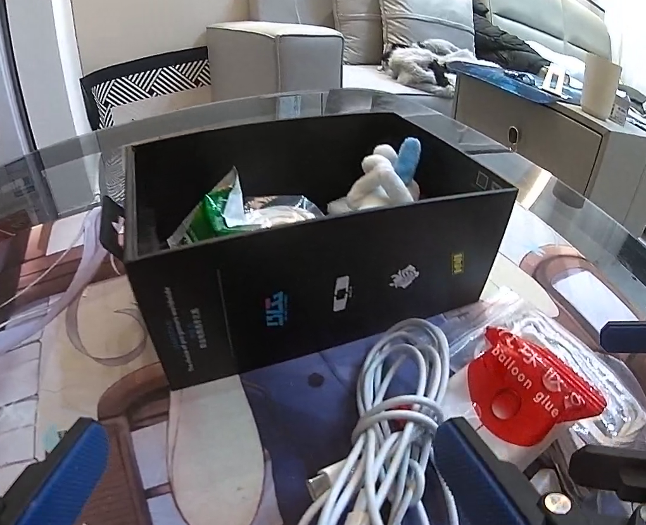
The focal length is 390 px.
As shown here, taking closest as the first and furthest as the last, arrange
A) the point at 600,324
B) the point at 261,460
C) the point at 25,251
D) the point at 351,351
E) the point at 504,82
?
the point at 261,460 → the point at 351,351 → the point at 600,324 → the point at 25,251 → the point at 504,82

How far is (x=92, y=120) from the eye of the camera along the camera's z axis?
4.185 ft

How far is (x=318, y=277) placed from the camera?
0.500ft

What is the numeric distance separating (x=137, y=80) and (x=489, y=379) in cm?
162.3

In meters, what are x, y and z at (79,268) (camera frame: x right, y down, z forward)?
(-0.162, 0.001, 0.224)

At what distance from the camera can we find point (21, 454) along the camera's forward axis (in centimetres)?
12.0

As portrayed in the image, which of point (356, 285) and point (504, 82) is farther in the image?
point (504, 82)

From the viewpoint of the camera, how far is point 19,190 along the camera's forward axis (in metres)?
0.334

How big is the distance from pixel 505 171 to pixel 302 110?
33.1 centimetres

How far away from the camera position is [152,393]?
0.158 m

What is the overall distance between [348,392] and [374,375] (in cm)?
1.5

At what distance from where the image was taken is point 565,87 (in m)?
0.721

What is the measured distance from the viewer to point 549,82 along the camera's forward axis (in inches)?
27.90

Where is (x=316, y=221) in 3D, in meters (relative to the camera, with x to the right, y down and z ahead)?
(-0.002, -0.014, 0.136)

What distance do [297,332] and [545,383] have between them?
106mm

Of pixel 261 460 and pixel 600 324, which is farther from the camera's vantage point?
pixel 600 324

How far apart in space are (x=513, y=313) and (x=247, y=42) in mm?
1060

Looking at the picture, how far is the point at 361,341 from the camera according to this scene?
0.191 meters

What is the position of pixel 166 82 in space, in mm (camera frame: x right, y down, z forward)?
(-609, -759, 1386)

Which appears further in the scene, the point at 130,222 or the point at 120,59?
the point at 120,59

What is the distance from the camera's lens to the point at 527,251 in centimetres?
26.8

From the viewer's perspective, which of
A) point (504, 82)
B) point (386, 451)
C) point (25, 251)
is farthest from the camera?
point (504, 82)

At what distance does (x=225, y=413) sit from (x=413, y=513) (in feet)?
0.291
